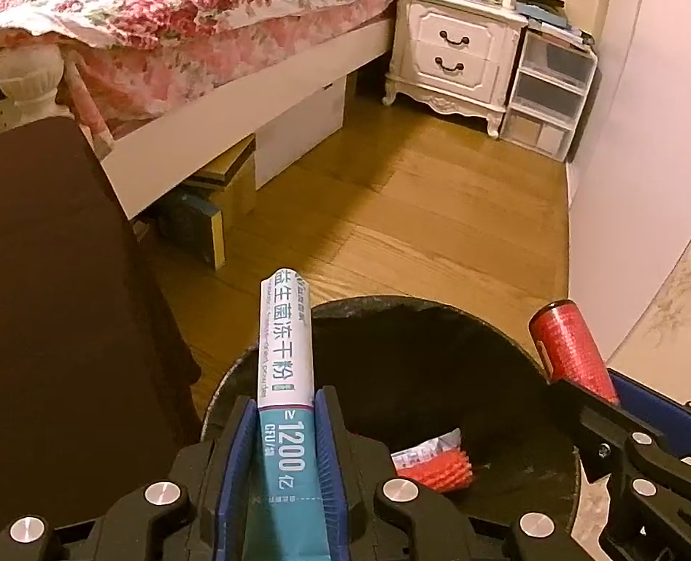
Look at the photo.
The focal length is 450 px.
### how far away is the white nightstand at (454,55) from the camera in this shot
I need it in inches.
About 65.0 in.

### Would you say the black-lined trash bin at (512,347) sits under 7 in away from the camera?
No.

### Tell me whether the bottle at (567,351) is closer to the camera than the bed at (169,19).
Yes.

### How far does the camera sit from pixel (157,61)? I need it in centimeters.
About 64.2 cm.

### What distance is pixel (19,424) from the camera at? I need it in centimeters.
About 12.5 cm.

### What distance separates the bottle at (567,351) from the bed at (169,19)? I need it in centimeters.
About 74.2 cm.

